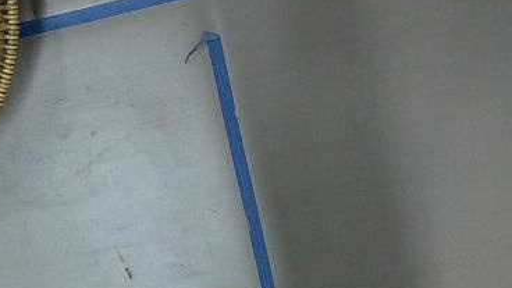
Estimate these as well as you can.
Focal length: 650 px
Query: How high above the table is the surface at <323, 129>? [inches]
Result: 0.0 inches
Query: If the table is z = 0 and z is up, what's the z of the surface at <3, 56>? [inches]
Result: 1.4 inches
